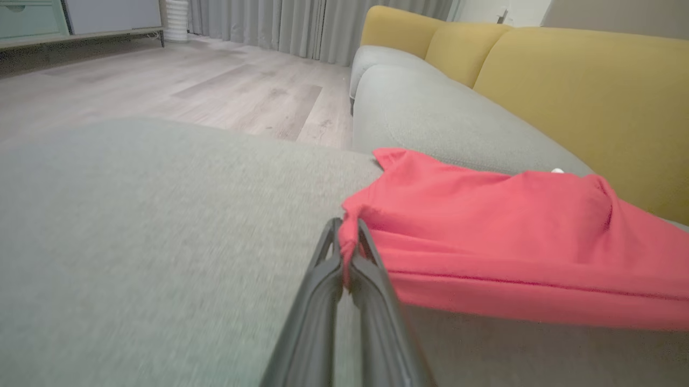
Query: the depth at the surface at x=532, y=342, in centimetres?
Result: 15.2 cm
Query: What's the distance to the surface at x=453, y=153 from the camera position, in centimetres?
Result: 51.6 cm
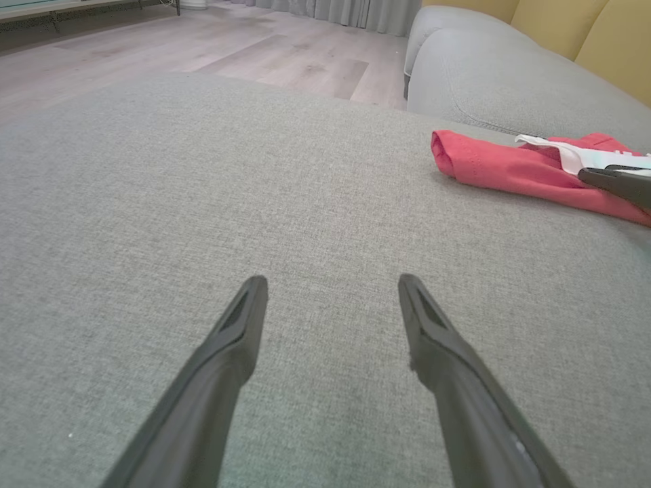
Query: the depth at the garment located at x=494, y=166, in centimetres?
Result: 23.0 cm
Query: What's the distance to the surface at x=500, y=410 from the camera position, in centimetres?
Result: 5.9 cm
